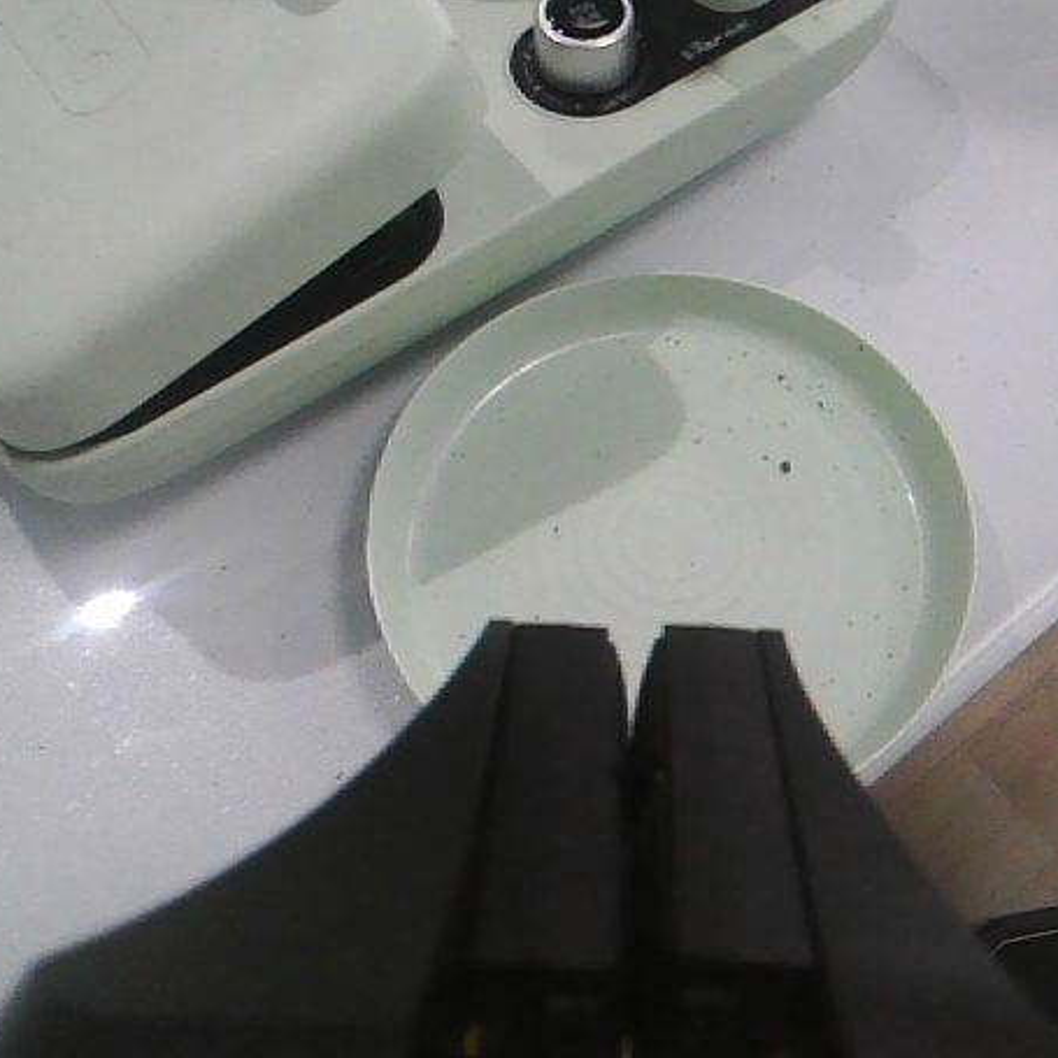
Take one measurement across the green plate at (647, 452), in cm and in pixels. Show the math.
Actual span ≈ 18.4 cm
Opposite edges: (383, 456), (972, 553)
Span in pixels = √((972 - 383)² + (553 - 456)²) = 597 px
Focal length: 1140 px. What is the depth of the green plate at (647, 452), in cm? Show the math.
Depth = focal length · actual span / span in pixels = 1140 · 18.4 / 597 = 35.1 cm
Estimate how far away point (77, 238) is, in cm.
28.8
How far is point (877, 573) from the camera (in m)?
0.356
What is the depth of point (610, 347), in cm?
39.6
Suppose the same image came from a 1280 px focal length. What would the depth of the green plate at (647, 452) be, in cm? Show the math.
Depth = focal length · actual span / span in pixels = 1280 · 18.4 / 597 = 39.5 cm
